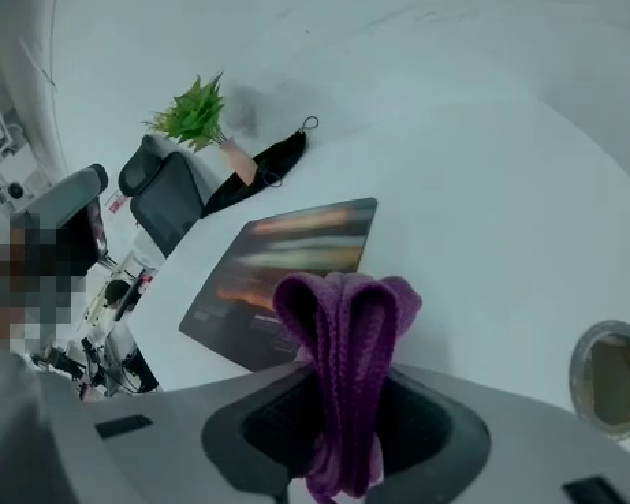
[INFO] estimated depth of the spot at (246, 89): 0.479 m.
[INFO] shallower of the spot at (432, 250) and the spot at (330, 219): The spot at (432, 250).
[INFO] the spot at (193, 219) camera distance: 0.899 m.
